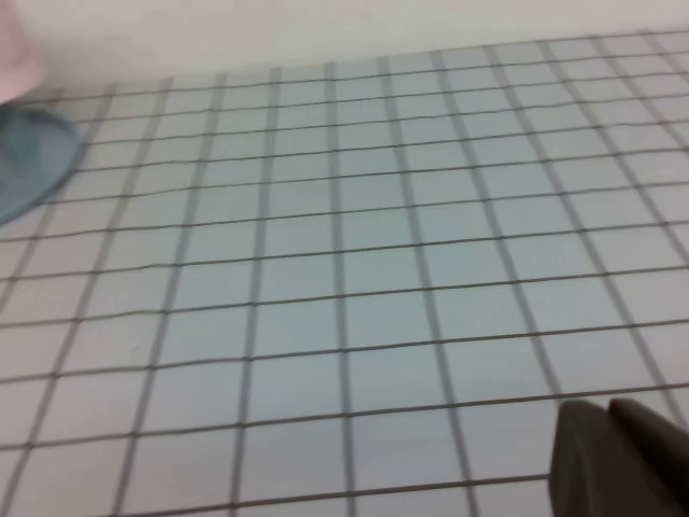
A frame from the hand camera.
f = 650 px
Q: Seen from the camera, which is farther off, point (158, 110) or point (608, 187)?
A: point (158, 110)
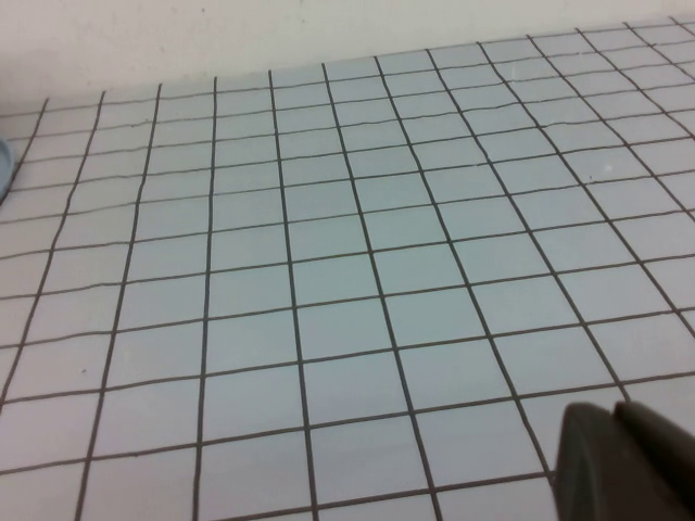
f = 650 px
Q: Seen from the camera, which is farther off, point (446, 302) or point (540, 497)?
A: point (446, 302)
